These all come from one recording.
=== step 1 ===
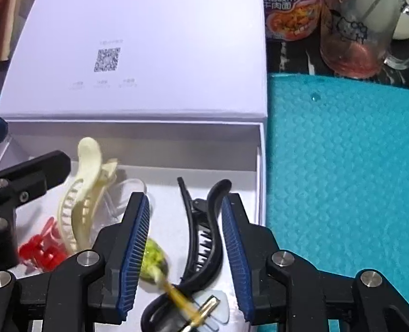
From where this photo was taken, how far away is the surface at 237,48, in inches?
It's 7.1 in away.
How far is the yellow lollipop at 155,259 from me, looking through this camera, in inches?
7.0 in, roughly.
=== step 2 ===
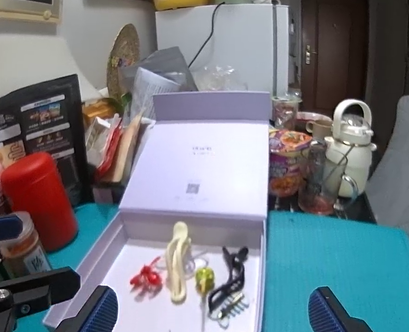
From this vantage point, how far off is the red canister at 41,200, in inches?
Close to 15.3 in.
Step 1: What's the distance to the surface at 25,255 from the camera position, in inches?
Depth: 6.9 in.
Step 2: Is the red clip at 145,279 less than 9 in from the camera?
no
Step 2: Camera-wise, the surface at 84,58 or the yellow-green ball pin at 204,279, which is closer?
Going with the yellow-green ball pin at 204,279.
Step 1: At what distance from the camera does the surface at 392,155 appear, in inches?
Approximately 7.9 in.
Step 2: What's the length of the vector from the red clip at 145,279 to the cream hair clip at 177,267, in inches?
Best guess: 1.7 in.
